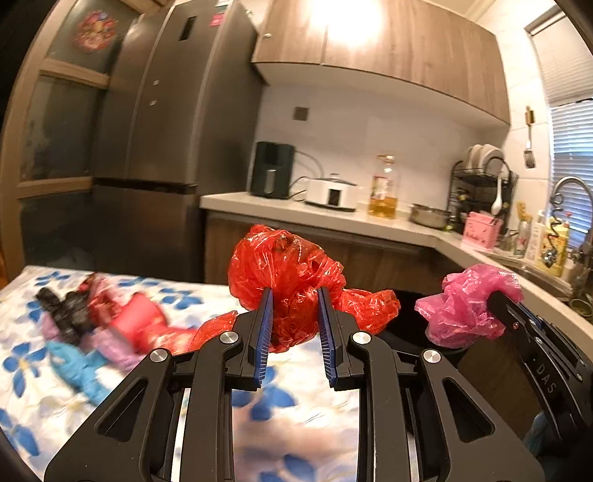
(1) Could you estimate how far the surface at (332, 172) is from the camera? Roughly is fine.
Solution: Around 1.4 m.
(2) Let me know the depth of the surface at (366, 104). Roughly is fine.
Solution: Around 1.2 m.
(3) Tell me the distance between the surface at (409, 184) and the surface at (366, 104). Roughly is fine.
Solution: Around 0.6 m.
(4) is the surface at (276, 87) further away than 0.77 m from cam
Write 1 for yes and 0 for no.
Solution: 1
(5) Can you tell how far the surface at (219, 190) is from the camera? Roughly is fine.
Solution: Around 1.1 m.
